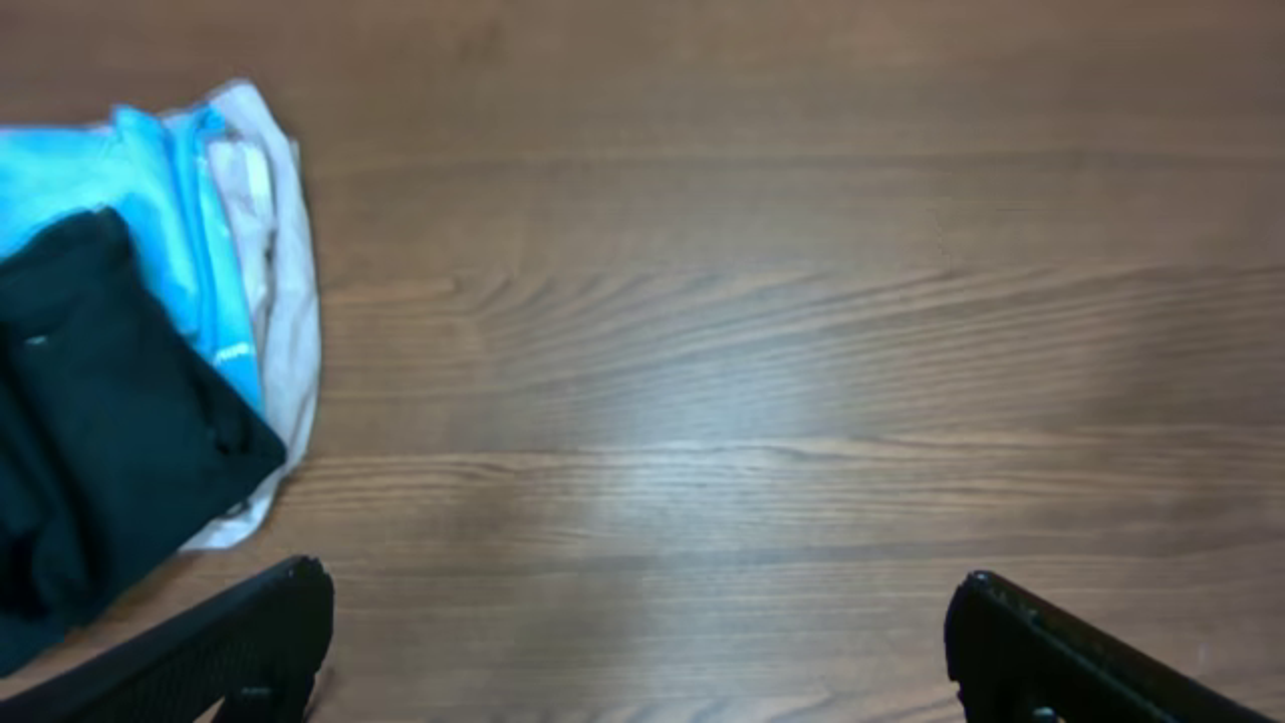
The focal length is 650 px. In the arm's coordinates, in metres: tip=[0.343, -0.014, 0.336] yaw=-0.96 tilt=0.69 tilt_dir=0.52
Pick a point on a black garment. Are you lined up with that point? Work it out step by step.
Black garment: pixel (141, 448)
Spot straight below the gripper: (601, 533)
Gap right in the picture: about -0.229 m
Gap up in the picture: about 0.041 m
Picture right, in the arm's axes = (cos(yaw), sin(yaw)) = (cos(-0.96), sin(-0.96)) = (0.574, -0.819)
Picture up, in the arm's axes = (-sin(yaw), cos(yaw)) = (0.819, 0.574)
Move = gap right * picture right + gap up * picture up = -0.229 * (0.574, -0.819) + 0.041 * (0.819, 0.574) = (-0.098, 0.211) m
Target = tip + move = (0.343, -0.014) + (-0.098, 0.211) = (0.245, 0.197) m
Distance to move = sqrt((-0.098)^2 + 0.211^2) = 0.233 m
Lined up (within 0.02 m)? 0.233 >= 0.02, so no
